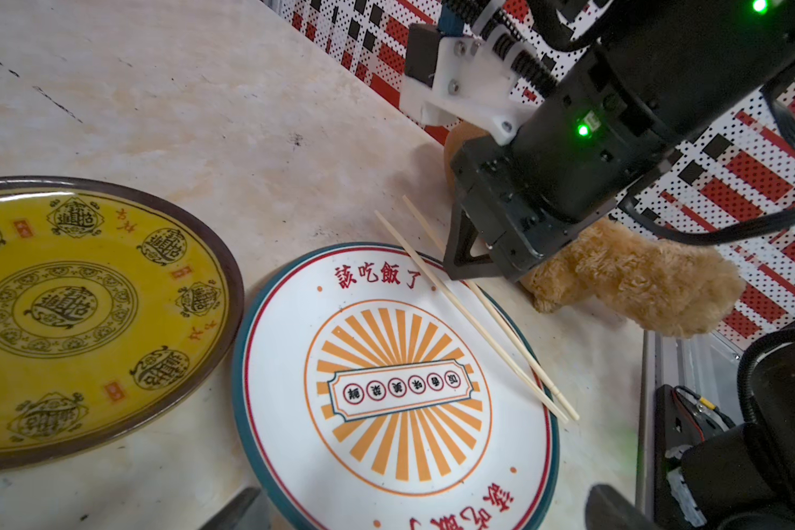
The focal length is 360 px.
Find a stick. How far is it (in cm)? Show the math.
Pixel: (436, 281)
Edge pixels: (375, 214), (565, 422)
Span in the image = sqrt((565 - 375)^2 + (422 - 214)^2) = 282 px
Real span ≈ 22.1 cm
Depth = focal length * real span / span in the image = 360 * 22.1 / 282 = 28.2 cm
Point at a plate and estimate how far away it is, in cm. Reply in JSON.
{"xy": [73, 291], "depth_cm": 18.1}
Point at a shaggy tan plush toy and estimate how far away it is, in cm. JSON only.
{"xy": [673, 286], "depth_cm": 26.1}
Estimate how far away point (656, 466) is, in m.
0.281
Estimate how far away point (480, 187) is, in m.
0.186
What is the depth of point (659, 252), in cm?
27.4
